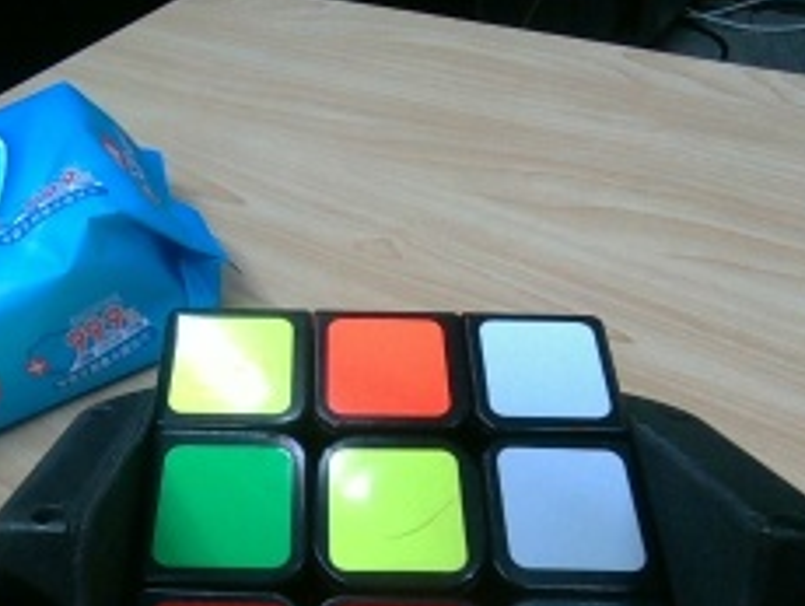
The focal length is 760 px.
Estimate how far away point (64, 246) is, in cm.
23.1
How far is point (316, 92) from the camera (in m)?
0.401
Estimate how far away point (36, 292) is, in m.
0.230
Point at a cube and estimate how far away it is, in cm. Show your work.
Location: (404, 555)
Edge pixels: (141, 566), (662, 574)
Size in pixels = sqrt((662 - 141)^2 + (574 - 566)^2) = 521 px
Real size ≈ 4.9 cm
Distance = focal length * real size / size in pixels = 760 * 4.9 / 521 = 7.1 cm
